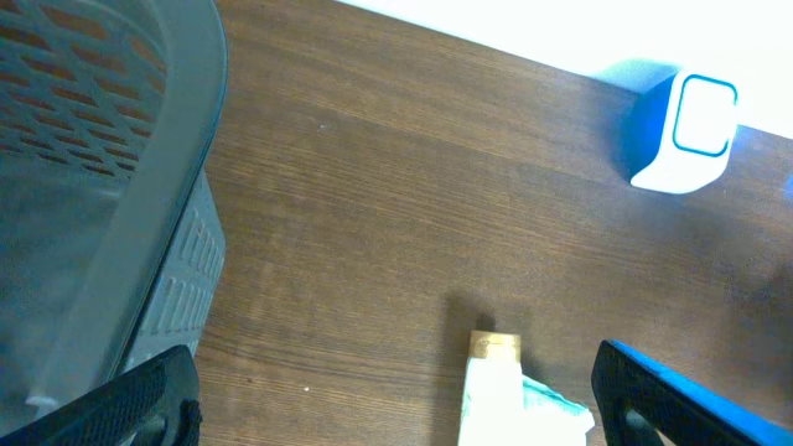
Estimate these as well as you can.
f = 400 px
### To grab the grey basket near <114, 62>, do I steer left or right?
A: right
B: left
B

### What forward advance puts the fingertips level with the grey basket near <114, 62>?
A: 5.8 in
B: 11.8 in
A

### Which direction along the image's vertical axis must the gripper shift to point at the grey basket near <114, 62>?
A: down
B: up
B

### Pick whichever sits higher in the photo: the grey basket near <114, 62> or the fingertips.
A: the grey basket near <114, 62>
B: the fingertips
A

